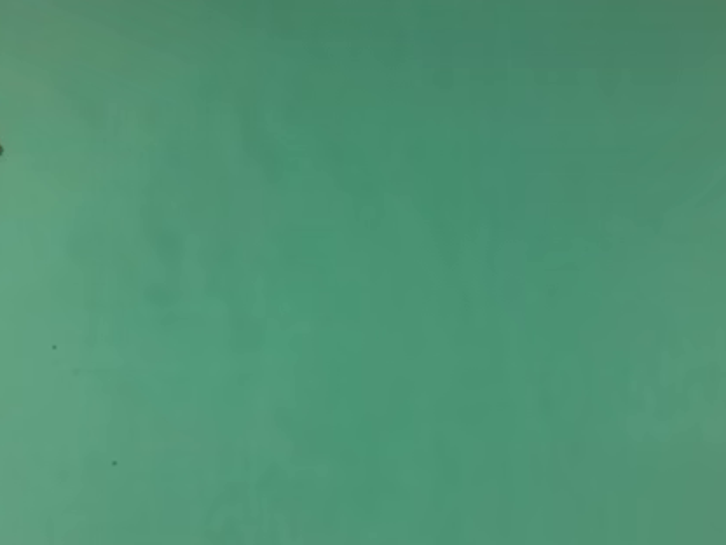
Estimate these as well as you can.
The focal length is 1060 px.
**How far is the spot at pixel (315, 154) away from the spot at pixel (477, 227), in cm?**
~9.5 cm

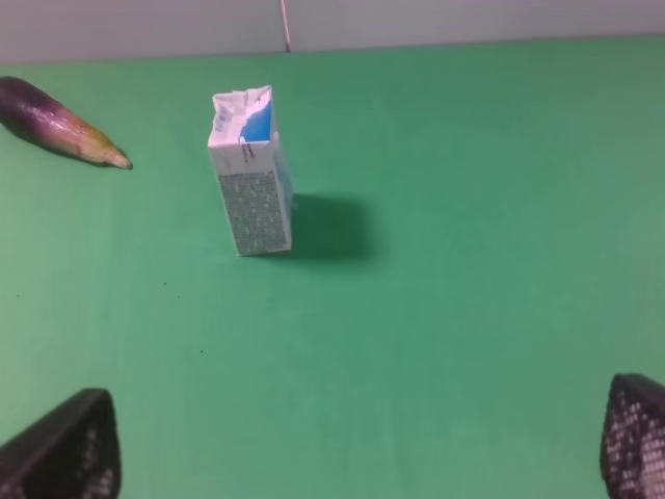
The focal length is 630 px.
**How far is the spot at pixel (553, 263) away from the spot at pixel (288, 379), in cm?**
~21.0 cm

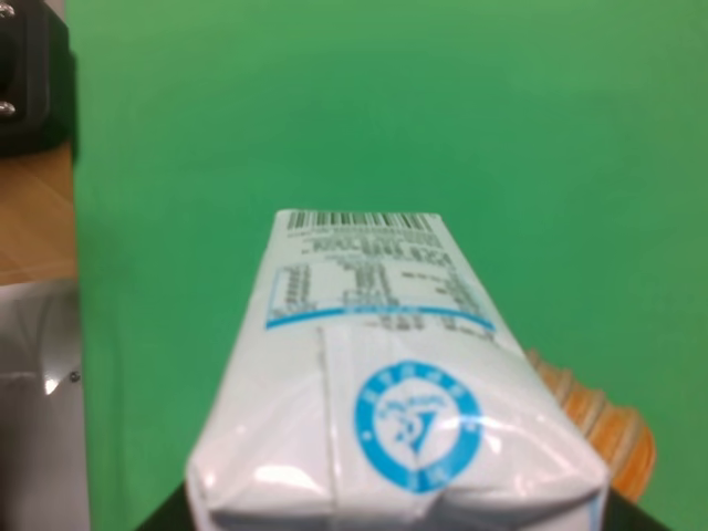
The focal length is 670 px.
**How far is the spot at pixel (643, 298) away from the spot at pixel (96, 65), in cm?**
~34.0 cm

